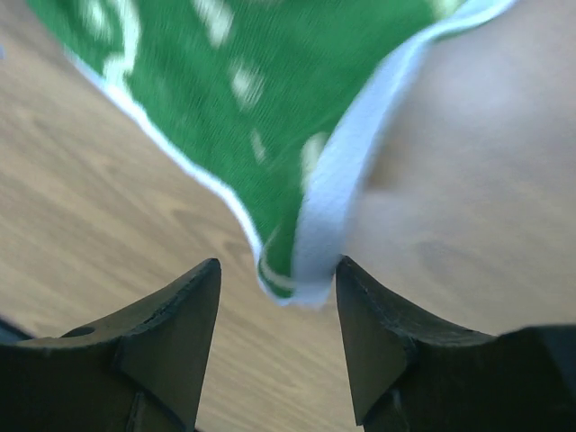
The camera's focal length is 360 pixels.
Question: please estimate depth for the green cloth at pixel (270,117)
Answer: Close to 168 mm.

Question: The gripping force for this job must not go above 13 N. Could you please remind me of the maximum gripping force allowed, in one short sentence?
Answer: The maximum gripping force allowed is 13 N.

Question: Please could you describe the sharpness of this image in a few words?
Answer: Soft and somewhat blurry

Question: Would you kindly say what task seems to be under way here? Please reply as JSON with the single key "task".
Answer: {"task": "grasping or handling a piece of fabric"}

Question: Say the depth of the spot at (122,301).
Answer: The camera is 250 mm from the spot at (122,301).

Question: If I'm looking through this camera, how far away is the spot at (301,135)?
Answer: Estimated at 167 mm.

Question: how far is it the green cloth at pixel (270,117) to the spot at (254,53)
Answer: About 28 mm apart.

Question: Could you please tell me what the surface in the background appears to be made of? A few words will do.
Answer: Wood or wood-look material

